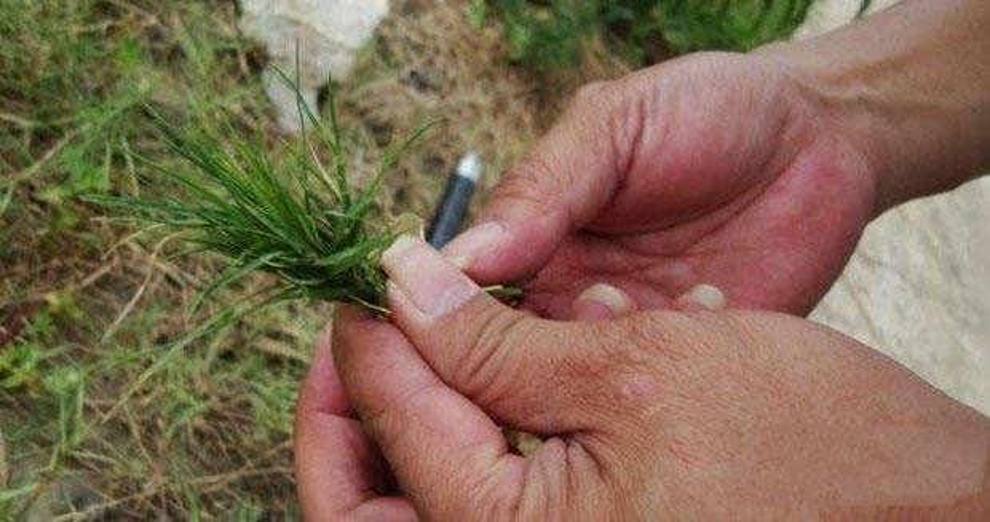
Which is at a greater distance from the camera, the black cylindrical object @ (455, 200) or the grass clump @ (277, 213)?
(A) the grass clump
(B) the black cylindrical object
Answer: (B)
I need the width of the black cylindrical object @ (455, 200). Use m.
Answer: 0.008 metres
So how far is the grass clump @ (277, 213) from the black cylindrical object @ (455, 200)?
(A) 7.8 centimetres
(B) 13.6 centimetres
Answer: (B)
